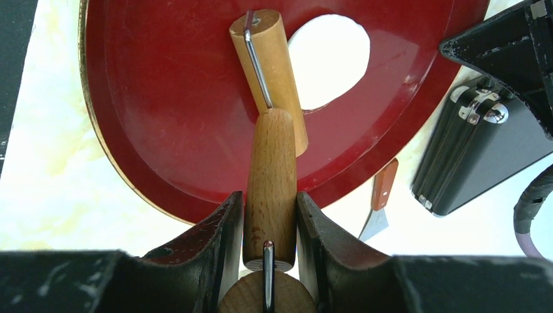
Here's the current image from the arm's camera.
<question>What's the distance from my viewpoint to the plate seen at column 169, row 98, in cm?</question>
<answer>18.1 centimeters.</answer>
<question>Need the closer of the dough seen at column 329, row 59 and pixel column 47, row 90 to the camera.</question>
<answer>Pixel column 47, row 90.</answer>
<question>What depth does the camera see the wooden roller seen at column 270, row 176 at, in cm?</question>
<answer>14.0 centimeters.</answer>
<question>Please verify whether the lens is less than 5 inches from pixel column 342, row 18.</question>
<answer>No.</answer>
